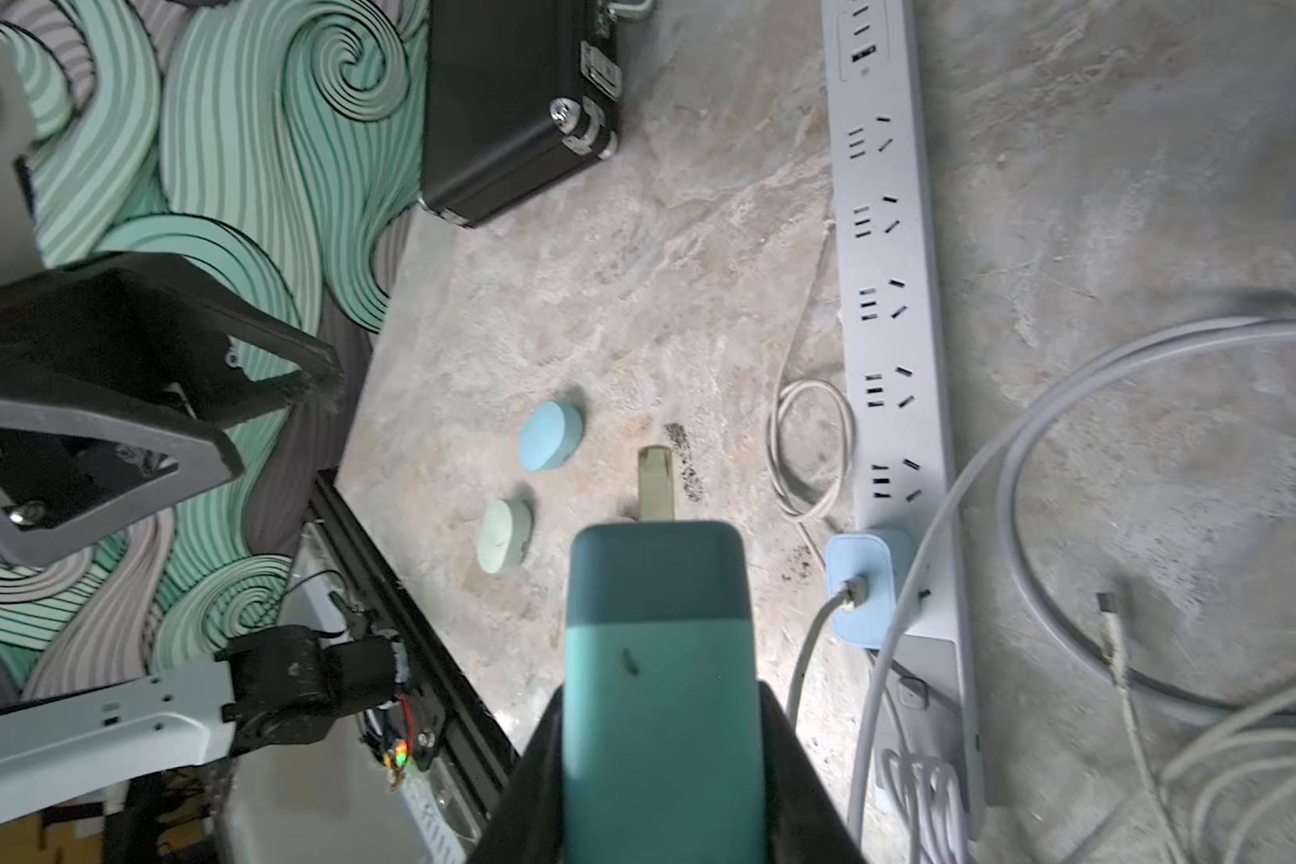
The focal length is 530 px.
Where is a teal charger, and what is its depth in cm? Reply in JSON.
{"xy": [664, 783], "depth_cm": 6.7}
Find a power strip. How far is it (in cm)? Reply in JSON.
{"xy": [885, 248], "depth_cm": 27.6}
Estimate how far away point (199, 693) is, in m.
0.412
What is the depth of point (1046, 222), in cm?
25.9
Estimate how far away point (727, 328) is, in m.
0.364
